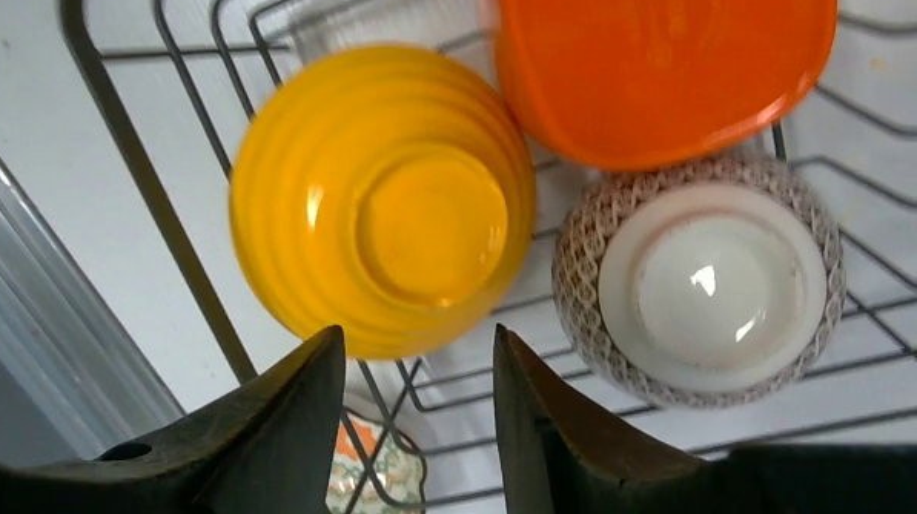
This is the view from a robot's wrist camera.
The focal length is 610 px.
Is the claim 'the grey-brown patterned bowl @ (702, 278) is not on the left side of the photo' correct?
yes

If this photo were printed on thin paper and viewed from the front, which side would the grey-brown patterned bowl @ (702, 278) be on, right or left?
right

